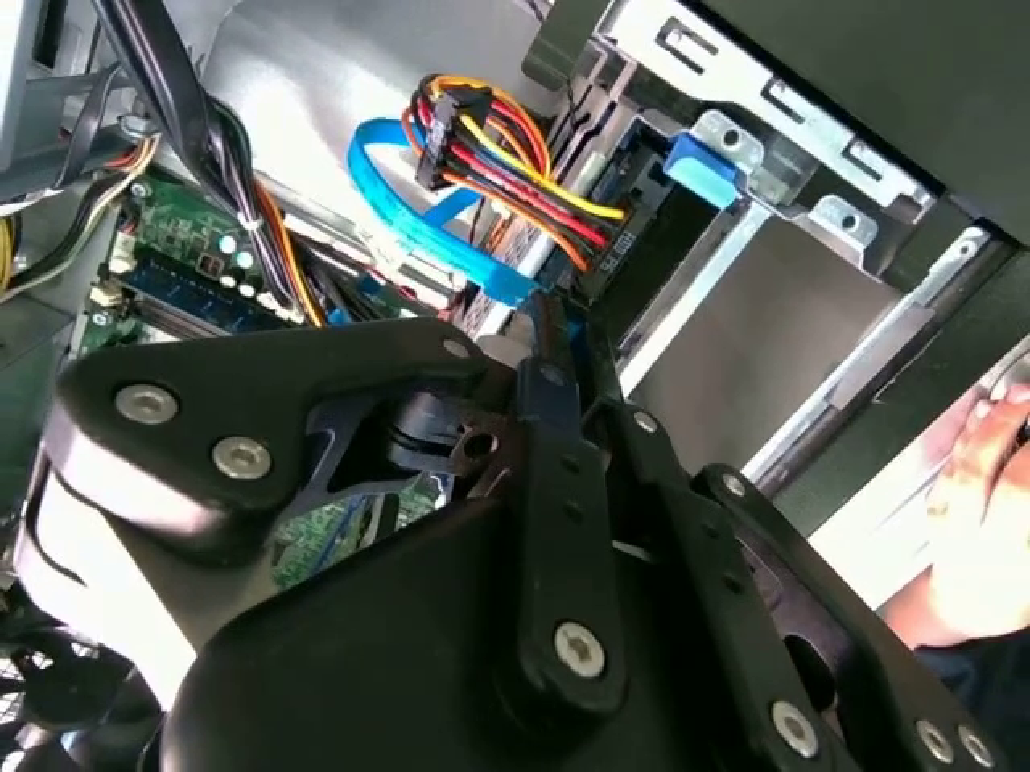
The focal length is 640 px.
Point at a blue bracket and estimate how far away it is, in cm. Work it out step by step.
Position in the image: (696, 168)
Edges: (671, 150), (738, 195)
Size in the image = √((738 - 671)² + (195 - 150)²) = 81 px
Physical size ≈ 1.8 cm
Depth = focal length × physical size / size in the image = 640 × 1.8 / 81 = 14.2 cm
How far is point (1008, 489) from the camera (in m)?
0.330
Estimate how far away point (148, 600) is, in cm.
6.7
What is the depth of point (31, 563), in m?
0.082
